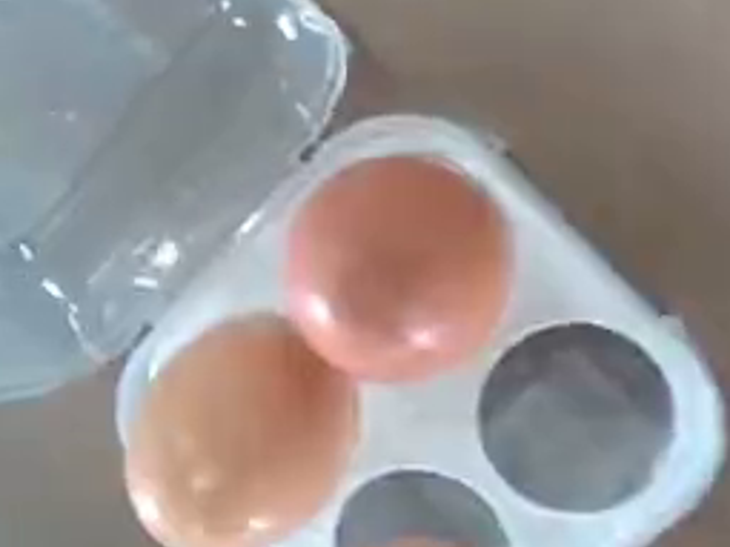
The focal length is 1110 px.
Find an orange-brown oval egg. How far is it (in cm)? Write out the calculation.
Pixel: (399, 244)
Opposite edges: (287, 267), (511, 267)
Size in the image = 511 - 287 = 224 px
True size: about 4.2 cm
Depth = focal length * true size / size in the image = 1110 * 4.2 / 224 = 20.8 cm
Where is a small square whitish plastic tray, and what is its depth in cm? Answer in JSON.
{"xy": [556, 451], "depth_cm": 25.2}
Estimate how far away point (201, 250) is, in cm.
22.4
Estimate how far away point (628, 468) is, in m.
0.245
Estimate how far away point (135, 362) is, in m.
0.229
